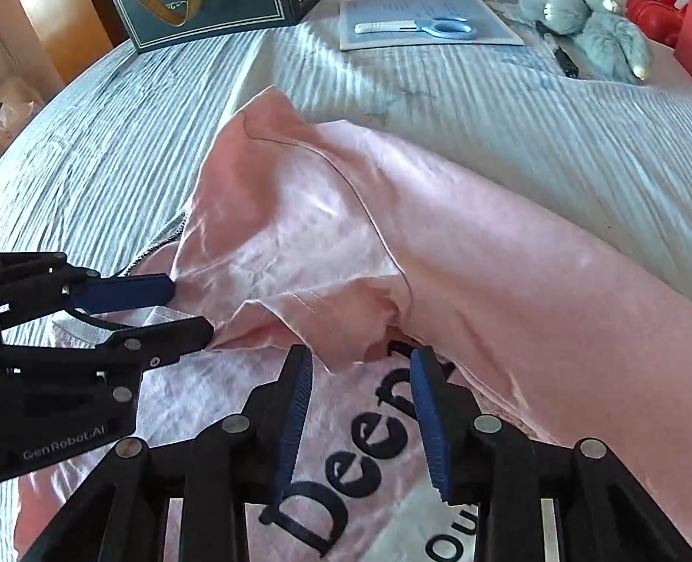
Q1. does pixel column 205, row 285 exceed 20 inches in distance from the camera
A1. Nope.

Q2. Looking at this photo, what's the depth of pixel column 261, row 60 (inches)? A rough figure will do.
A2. From where the picture was taken, pixel column 261, row 60 is about 12 inches away.

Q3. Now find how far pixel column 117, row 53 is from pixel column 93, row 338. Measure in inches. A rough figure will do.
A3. From pixel column 93, row 338 to pixel column 117, row 53 it is 23 inches.

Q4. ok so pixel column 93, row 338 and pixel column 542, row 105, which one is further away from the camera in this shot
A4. Looking at pixel column 93, row 338 and pixel column 542, row 105, the one further back is pixel column 542, row 105.

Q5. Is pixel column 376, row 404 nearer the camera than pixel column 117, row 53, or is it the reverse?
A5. Of pixel column 376, row 404 and pixel column 117, row 53, the one in front from the camera's view is pixel column 376, row 404.

